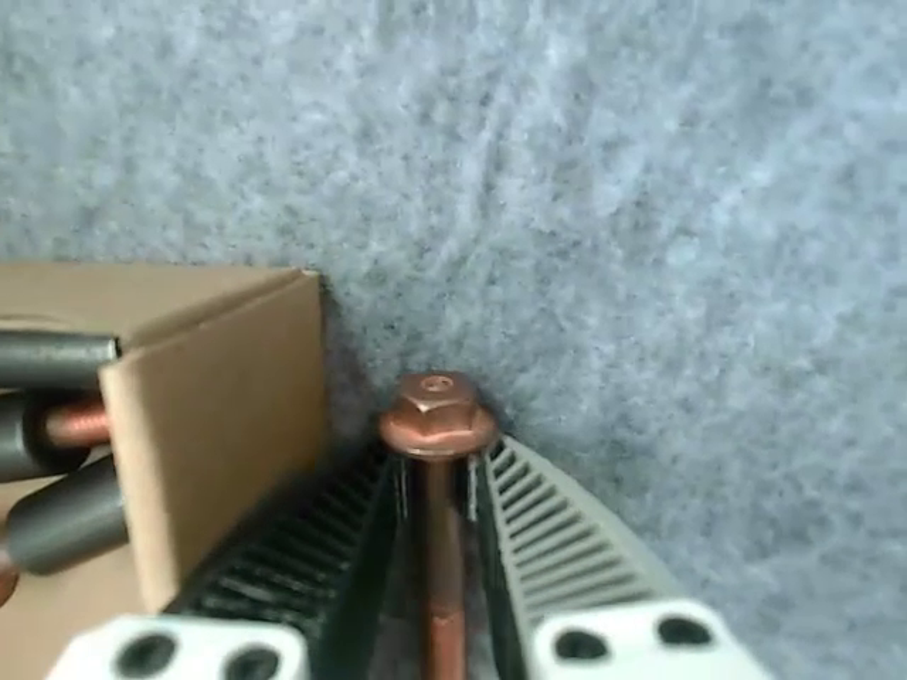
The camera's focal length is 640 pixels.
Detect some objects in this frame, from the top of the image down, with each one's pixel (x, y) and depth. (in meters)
1. black cylinder: [29, 359], 0.075 m
2. cardboard box: [214, 397], 0.086 m
3. black cylinder: [26, 452], 0.118 m
4. black cylinder: [80, 516], 0.116 m

